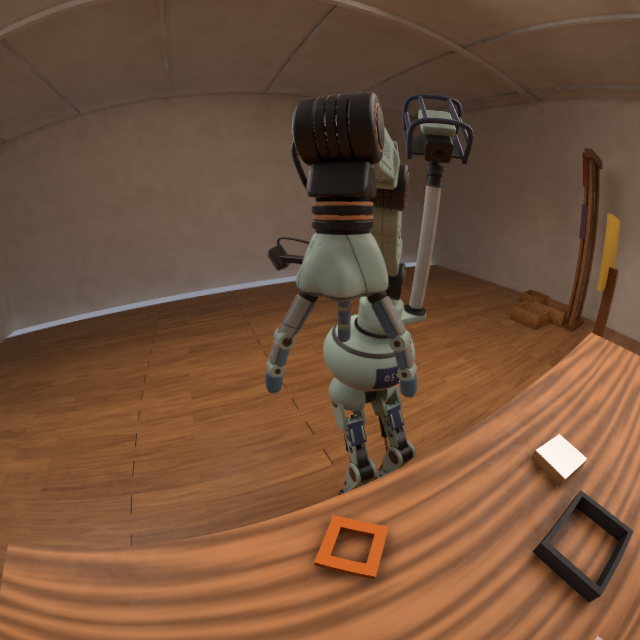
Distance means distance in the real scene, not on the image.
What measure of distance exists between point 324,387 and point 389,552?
74.07 inches

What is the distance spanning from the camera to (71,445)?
1.431 m

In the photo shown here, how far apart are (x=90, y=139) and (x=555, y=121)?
25.416ft

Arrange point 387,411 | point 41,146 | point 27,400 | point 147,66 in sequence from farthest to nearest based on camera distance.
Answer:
point 41,146, point 147,66, point 27,400, point 387,411

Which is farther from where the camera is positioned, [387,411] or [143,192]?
[143,192]

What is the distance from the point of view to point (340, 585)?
31.7 cm

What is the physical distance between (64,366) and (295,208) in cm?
452.8

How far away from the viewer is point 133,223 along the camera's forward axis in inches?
157.78

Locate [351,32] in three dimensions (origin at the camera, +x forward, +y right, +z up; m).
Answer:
(2.184, 0.368, 3.356)

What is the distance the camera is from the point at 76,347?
2.859 meters

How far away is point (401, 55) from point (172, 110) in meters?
3.702

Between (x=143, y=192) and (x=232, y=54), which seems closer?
(x=232, y=54)

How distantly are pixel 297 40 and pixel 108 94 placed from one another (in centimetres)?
295.7

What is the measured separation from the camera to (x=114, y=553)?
310 mm

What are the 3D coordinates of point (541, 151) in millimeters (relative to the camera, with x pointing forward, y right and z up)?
(3327, 3774, 2871)

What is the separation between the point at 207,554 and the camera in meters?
0.357

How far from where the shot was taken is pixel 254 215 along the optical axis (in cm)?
486.8

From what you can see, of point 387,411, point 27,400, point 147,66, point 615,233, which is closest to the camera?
point 387,411

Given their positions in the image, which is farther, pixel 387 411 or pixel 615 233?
pixel 615 233

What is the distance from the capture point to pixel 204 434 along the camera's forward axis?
1.733m

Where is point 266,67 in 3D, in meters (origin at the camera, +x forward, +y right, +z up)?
(3.059, -0.782, 3.690)

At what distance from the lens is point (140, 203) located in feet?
12.941

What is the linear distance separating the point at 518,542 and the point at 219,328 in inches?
134.66
